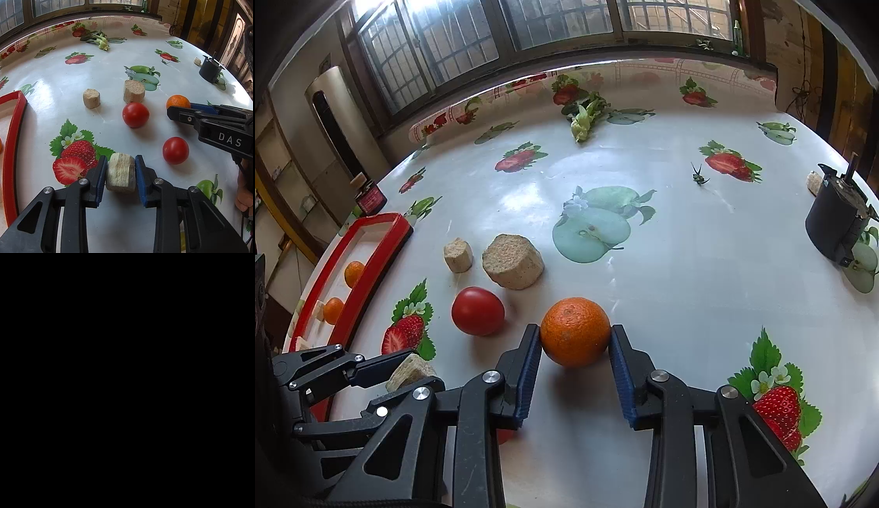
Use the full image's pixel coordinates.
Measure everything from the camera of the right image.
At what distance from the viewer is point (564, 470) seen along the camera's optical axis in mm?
91

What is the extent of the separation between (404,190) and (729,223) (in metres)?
0.52

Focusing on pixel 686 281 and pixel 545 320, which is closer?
pixel 545 320

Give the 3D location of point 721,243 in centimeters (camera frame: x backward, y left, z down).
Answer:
(-15.2, -10.9, -1.9)

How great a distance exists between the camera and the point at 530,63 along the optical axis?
0.88m

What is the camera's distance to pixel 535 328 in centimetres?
11.4

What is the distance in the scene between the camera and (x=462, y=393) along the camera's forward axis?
69 millimetres

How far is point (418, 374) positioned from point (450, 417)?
0.08m

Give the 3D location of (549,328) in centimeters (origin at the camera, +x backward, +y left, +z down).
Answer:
(-11.2, 1.2, 2.8)

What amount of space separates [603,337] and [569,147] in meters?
0.26

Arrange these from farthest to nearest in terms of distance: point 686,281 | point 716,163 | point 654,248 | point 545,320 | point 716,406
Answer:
point 716,163 → point 654,248 → point 686,281 → point 545,320 → point 716,406

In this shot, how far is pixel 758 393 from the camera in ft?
0.29

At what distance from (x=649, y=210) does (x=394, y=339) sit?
9.69 inches

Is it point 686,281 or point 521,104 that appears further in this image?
point 521,104

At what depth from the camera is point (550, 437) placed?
104 mm

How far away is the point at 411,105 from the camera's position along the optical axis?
1.22m

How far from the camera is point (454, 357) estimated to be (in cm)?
14.3

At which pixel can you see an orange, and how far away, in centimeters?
[574,331], 10.7 centimeters
